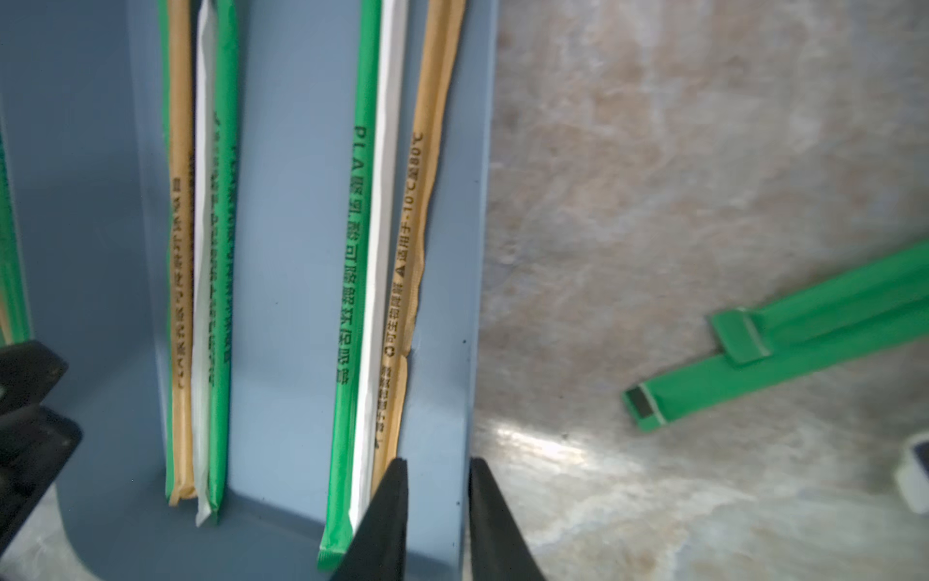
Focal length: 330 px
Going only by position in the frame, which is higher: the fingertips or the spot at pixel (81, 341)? The spot at pixel (81, 341).
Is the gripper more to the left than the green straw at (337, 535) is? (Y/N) N.
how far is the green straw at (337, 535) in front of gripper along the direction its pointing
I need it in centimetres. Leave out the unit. 2.4
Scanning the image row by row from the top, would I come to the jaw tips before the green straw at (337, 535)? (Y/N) Y.
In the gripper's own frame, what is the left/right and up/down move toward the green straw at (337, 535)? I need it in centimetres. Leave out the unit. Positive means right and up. [-5.1, -7.3]
